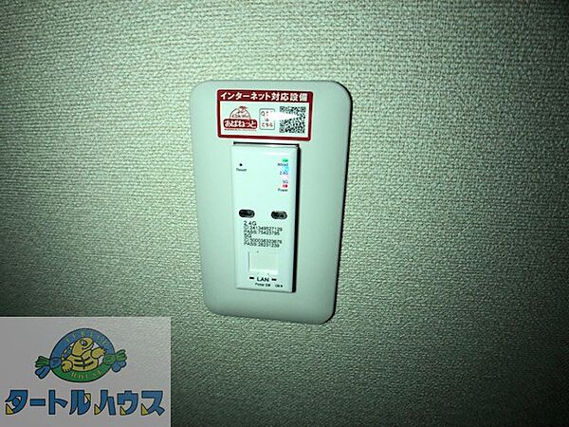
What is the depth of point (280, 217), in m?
0.205
